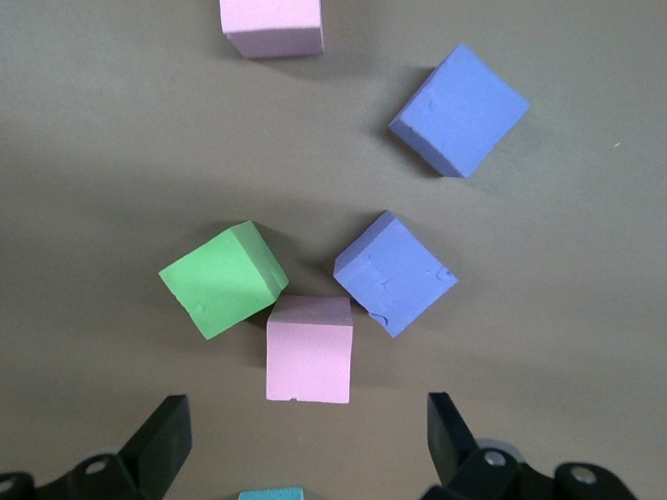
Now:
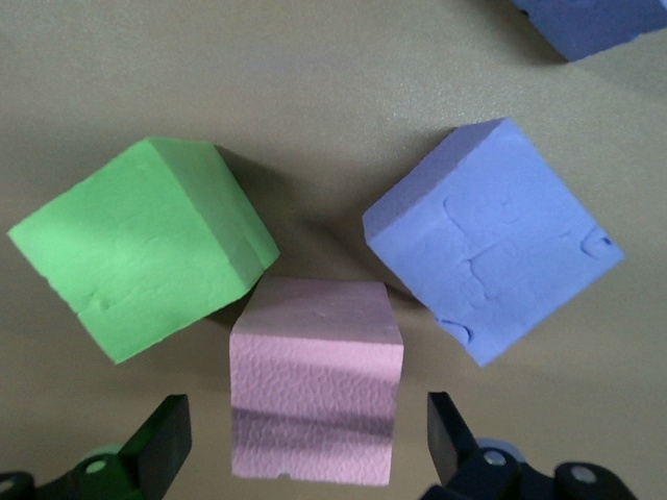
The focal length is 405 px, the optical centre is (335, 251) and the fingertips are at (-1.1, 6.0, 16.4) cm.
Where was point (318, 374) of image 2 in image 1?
[311, 341]
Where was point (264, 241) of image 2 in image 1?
[280, 274]
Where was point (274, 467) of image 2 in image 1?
[288, 394]
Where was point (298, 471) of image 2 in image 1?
[300, 395]
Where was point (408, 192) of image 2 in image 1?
[355, 249]
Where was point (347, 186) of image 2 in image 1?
[326, 243]
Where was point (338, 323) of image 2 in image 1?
[320, 317]
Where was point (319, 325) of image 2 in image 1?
[311, 318]
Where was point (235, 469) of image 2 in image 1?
[267, 396]
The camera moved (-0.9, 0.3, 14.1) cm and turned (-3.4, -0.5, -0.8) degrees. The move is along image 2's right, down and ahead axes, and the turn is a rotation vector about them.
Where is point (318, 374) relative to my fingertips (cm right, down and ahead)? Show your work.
In image 1: (311, 341)
Lens distortion: small
With the camera's turn undone = (311, 341) rotated by (3.4, 0.5, 0.8) degrees = (314, 316)
Disparity in y = 316 − 374 = -58 px
Pixels from centre = 316 − 251 = 65 px
Depth = (focal length × move down − pixels from centre × move ahead) / disparity = (405 × 0.3 − 65 × 14.1) / (-58) = (121.5 − 916.5) / (-58) = -795 / (-58) = 13.7 cm
Right of the camera = (x − centre x) × depth / focal length = (318 − 335) × 13.7 / 405 = -0.6 cm
Down from the camera = (y − centre y) × depth / focal length = (374 − 251) × 13.7 / 405 = 4.2 cm
From the fingertips = (right, down, depth) − fingertips = (-0.6, 4.2, 13.7) − (-1.1, 6.0, 16.4) = (0.5, -1.8, -2.7) cm
Between the fingers? no
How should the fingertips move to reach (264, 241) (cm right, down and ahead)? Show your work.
In image 1: (280, 274)
Lens distortion: small
With the camera's turn undone = (280, 274) rotated by (3.4, 0.5, 0.8) degrees = (284, 249)
Disparity in x = 284 − 264 = 20 px
Pixels from centre = 284 − 335 = -51 px
Depth = (focal length × move right − pixels from centre × move ahead) / disparity = (405 × (-0.9) − (-51) × 14.1) / 20 = (-364.5 − (-719.1)) / 20 = 354.6 / 20 = 17.7 cm
Right of the camera = (x − centre x) × depth / focal length = (264 − 335) × 17.7 / 405 = -3.1 cm
Down from the camera = (y − centre y) × depth / focal length = (241 − 251) × 17.7 / 405 = -0.4 cm
From the fingertips = (right, down, depth) − fingertips = (-3.1, -0.4, 17.7) − (-1.1, 6.0, 16.4) = (-2.0, -6.4, 1.3) cm
Between the fingers? no
